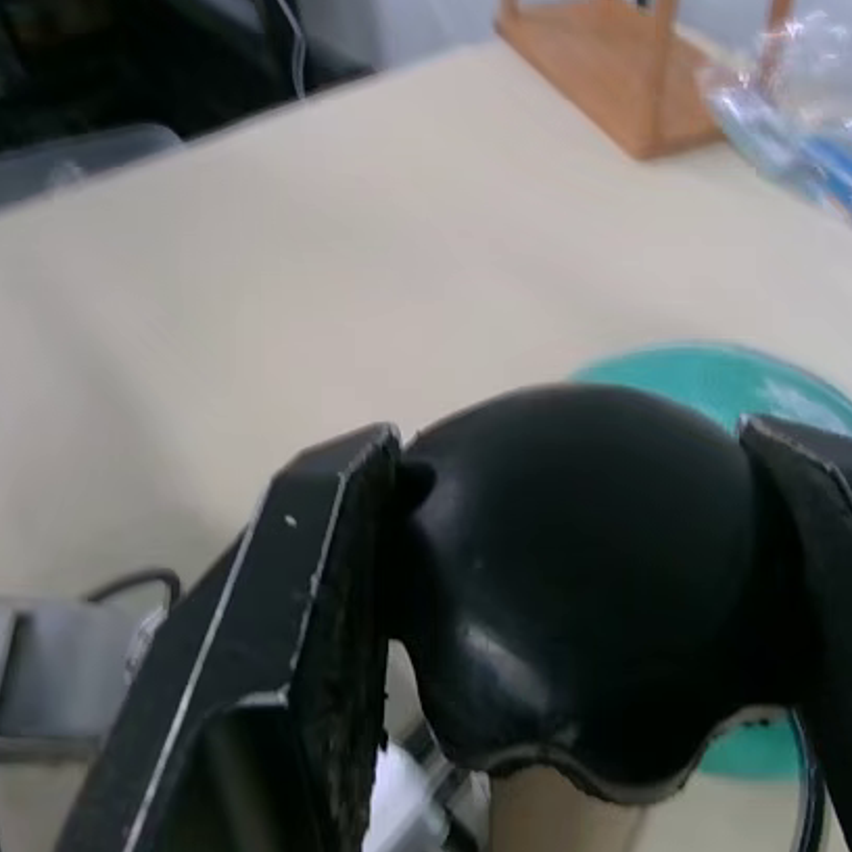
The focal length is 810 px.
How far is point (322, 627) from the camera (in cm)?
6.3
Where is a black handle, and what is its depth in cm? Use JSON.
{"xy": [573, 587], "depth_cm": 7.3}
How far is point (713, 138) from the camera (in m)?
0.68
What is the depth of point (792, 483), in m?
0.08
